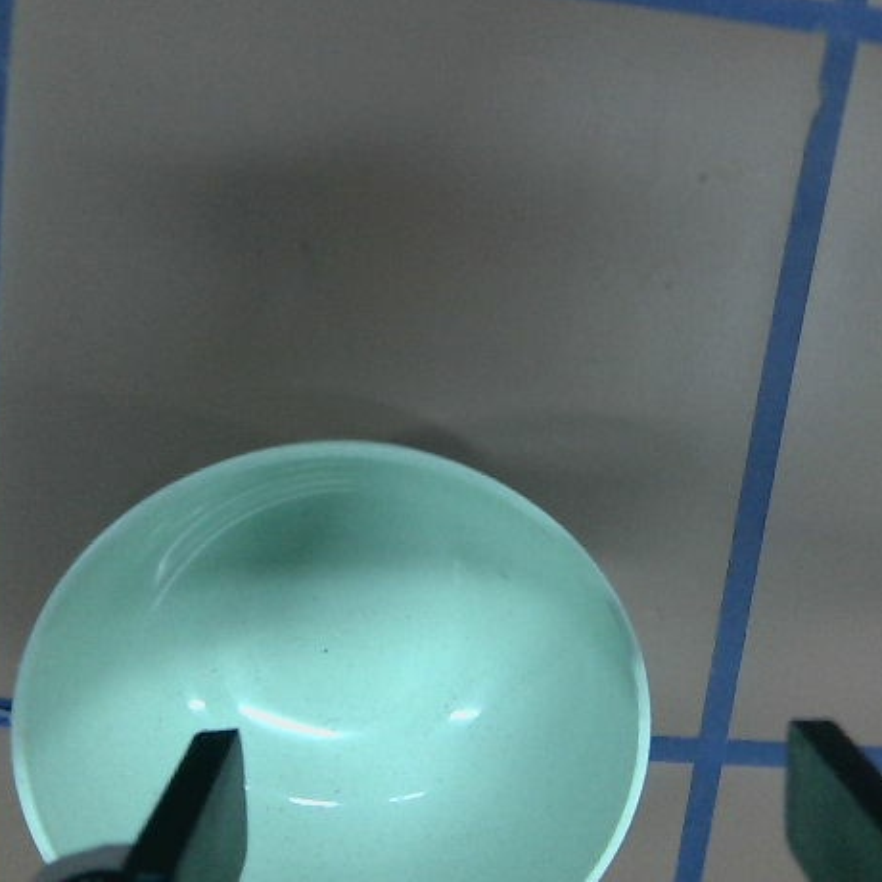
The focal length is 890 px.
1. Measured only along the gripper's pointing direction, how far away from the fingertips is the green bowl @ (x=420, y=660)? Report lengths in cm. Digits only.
9.8
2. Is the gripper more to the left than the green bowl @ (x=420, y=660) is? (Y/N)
N
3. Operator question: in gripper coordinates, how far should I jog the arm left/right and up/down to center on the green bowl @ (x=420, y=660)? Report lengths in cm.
left: 1.9 / down: 2.3
